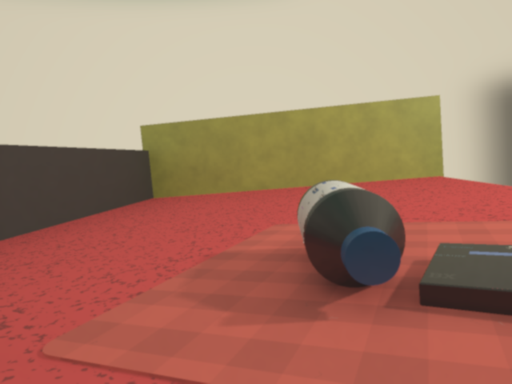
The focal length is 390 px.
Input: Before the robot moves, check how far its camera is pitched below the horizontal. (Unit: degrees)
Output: 5°
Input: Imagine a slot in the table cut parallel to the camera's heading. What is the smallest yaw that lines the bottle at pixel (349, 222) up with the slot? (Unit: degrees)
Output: 4°
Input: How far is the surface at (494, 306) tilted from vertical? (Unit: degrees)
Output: 0°
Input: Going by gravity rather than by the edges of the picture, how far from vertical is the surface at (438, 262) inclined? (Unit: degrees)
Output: 90°
